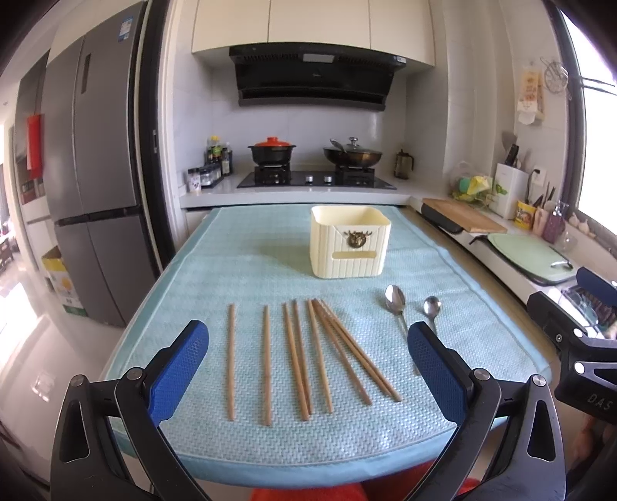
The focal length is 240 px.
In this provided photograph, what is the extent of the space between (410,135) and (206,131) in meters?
1.250

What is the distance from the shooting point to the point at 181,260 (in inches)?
22.12

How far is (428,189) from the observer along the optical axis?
3.749 feet

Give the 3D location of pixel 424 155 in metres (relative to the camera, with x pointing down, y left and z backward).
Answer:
(-0.575, -0.676, -1.163)

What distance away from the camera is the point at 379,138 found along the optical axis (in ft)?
4.503

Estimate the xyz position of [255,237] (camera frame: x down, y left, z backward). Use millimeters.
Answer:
(-54, 153, -696)

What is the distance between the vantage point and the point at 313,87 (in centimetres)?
108.6

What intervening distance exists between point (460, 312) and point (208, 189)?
1053mm

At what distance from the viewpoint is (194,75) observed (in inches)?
33.19

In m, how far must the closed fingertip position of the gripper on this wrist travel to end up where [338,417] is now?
0.200

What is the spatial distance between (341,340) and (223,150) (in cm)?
128.1

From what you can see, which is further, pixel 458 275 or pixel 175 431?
pixel 458 275

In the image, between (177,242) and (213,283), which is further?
(177,242)

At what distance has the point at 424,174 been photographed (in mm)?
1188

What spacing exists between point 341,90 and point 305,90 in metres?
0.204

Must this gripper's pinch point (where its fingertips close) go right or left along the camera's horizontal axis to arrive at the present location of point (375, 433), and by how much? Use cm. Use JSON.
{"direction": "right", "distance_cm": 8.2}

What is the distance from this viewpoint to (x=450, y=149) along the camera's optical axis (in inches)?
37.63

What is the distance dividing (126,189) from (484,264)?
138.3 centimetres

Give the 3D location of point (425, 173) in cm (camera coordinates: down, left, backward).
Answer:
(-46.7, -67.4, -118.0)

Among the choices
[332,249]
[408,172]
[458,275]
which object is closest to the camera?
[332,249]

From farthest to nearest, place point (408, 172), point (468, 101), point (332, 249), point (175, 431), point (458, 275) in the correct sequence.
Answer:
1. point (408, 172)
2. point (468, 101)
3. point (458, 275)
4. point (332, 249)
5. point (175, 431)

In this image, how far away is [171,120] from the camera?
2.382ft

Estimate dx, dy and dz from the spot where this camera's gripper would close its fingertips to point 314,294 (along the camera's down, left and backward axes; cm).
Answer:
(4.2, -1.6, -33.6)

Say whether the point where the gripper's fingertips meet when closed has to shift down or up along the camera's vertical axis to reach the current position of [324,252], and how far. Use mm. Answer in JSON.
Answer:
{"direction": "up", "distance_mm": 41}

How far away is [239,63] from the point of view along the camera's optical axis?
903 millimetres

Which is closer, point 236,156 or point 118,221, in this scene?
point 118,221

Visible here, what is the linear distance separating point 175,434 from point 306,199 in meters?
0.897
